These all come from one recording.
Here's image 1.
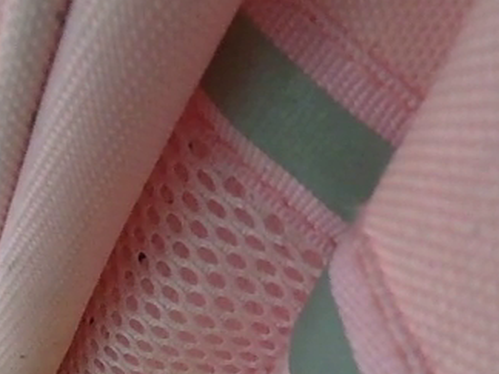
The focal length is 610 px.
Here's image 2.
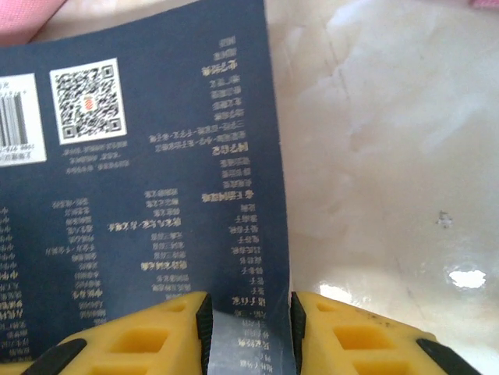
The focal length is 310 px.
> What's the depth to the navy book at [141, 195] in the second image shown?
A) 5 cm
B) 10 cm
B
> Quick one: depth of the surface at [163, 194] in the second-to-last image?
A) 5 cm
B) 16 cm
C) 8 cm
C
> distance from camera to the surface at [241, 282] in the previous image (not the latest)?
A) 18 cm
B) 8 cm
B
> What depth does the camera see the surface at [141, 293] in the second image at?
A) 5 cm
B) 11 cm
B
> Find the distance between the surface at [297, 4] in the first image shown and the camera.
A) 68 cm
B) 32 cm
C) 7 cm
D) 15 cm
C
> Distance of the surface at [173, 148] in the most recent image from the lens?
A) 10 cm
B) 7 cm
A
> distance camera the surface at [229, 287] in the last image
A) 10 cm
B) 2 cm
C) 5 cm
A
